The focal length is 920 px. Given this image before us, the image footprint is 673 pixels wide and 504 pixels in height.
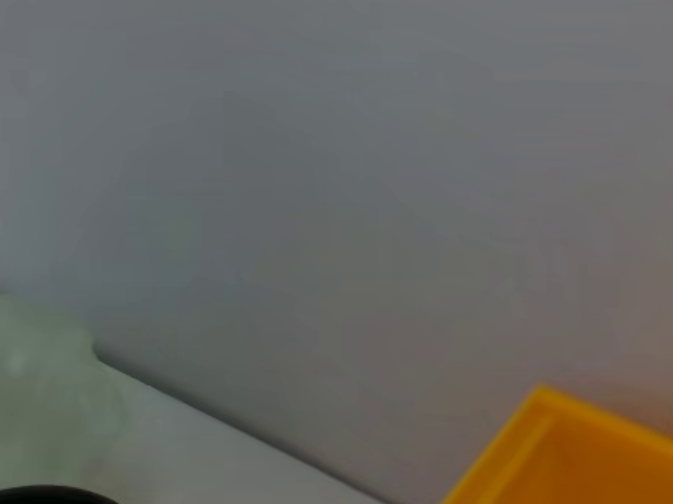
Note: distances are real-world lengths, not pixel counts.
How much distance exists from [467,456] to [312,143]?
15.1cm

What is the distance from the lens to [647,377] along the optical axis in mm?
338

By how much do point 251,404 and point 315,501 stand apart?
0.197ft

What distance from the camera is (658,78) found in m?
0.293

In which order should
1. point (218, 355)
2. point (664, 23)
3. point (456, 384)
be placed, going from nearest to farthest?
point (664, 23)
point (456, 384)
point (218, 355)

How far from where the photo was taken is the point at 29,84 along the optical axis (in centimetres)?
46.3

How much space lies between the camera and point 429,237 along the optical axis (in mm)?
365

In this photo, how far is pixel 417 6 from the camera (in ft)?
1.074

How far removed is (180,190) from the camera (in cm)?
43.2

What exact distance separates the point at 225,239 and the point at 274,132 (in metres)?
0.066

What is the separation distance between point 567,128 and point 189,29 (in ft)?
0.547

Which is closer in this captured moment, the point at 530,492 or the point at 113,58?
the point at 530,492

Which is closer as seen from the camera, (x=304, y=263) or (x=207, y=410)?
(x=304, y=263)

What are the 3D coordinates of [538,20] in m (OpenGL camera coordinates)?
(0.067, 0.077, -0.306)

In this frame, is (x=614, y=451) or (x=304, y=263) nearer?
(x=614, y=451)

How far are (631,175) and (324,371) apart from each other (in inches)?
6.97

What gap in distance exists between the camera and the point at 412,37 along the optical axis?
0.333m

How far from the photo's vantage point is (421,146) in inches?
13.81

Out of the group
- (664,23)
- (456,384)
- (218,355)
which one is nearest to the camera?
(664,23)

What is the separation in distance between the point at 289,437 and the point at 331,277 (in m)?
0.104

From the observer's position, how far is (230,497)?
1.434ft

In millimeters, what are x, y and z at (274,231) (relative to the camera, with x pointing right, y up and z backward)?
(-28, 9, -409)

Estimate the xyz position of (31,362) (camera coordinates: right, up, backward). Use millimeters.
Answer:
(-154, -56, -468)
